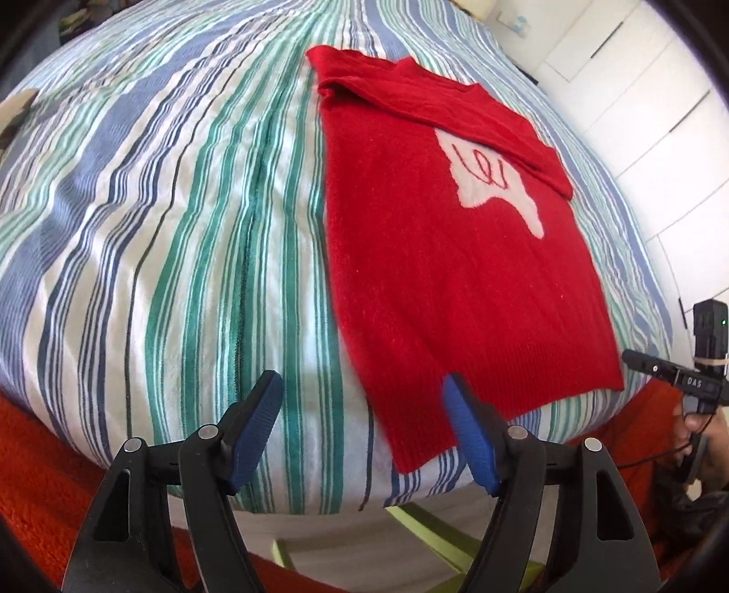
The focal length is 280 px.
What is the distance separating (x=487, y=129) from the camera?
0.870ft

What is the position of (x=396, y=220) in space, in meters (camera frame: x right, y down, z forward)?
(0.022, -0.049, 0.165)

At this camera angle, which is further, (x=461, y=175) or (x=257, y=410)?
(x=461, y=175)

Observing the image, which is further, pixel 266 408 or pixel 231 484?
pixel 266 408

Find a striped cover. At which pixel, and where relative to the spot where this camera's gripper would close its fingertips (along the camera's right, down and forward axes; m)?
[182, 228], offset (-0.094, -0.074, -0.006)

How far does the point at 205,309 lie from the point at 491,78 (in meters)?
0.736

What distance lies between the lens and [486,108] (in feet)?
0.986

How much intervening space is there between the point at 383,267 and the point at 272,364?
0.074m

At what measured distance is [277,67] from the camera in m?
0.215

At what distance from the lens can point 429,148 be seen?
0.691 feet

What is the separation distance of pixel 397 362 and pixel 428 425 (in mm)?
35

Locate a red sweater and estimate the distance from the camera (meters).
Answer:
[438,256], 0.164 meters

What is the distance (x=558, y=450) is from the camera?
0.063 meters

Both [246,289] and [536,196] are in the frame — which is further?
[536,196]

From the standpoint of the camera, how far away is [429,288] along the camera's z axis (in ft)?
0.495

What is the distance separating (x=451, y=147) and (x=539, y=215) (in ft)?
0.361

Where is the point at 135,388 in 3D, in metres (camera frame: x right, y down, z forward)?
(-0.097, 0.037, 0.089)

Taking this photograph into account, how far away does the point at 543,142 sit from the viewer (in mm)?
371

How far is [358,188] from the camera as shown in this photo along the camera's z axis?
16.5cm
